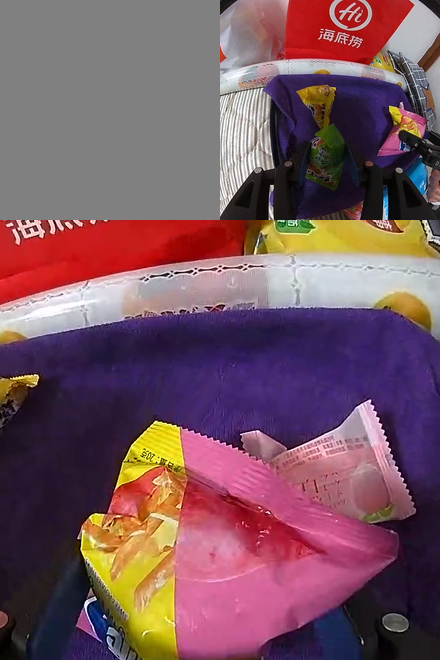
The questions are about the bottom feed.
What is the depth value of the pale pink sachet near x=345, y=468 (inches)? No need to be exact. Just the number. 6
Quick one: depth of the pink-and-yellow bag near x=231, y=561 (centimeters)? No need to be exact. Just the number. 8
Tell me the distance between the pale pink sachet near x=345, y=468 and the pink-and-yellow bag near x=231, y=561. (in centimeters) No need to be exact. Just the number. 8
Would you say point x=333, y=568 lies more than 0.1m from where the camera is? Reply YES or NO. NO
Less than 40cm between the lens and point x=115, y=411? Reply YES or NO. YES
